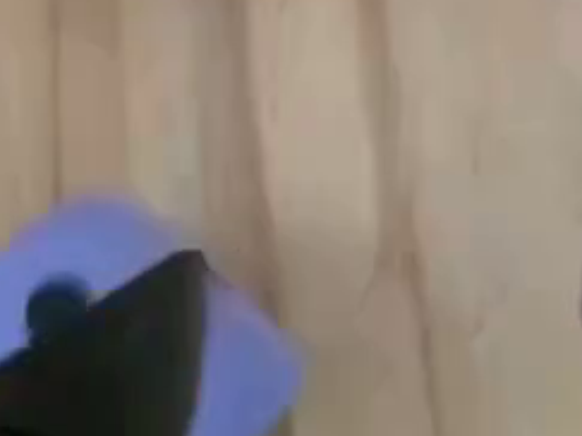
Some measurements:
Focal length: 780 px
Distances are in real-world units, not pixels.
Measure how far the spot at <420, 310> and the spot at <451, 334> are from each other.
Answer: The distance of the spot at <420, 310> from the spot at <451, 334> is about 0.5 in.
Along the viewing direction, how far away is the spot at <437, 41>?
Answer: Along the camera's viewing axis, the spot at <437, 41> is 10.4 in out.
Distance of the spot at <451, 334> from the lens?
Answer: In this image, the depth of the spot at <451, 334> is roughly 10.0 in.
